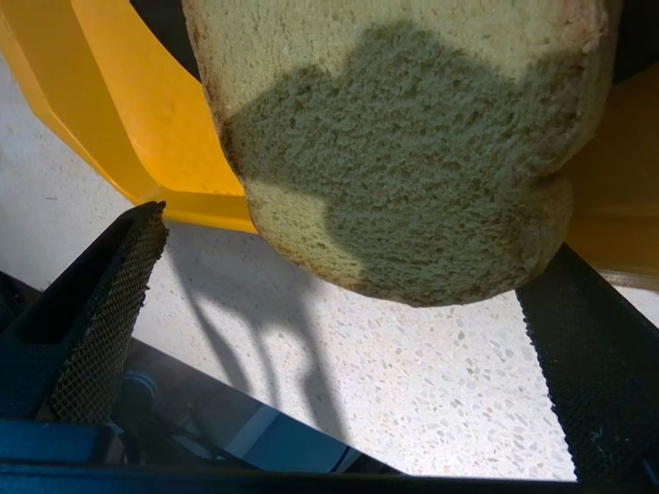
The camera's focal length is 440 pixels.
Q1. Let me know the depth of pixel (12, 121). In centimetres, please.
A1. The camera is 30.4 cm from pixel (12, 121).

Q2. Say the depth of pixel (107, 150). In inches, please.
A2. It's roughly 8.9 in from the lens.

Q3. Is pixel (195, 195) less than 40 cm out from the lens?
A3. Yes

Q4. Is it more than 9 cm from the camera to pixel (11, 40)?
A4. Yes

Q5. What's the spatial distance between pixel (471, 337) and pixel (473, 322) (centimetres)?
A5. 0.7 cm

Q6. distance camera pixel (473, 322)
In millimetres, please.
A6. That's 170 mm.

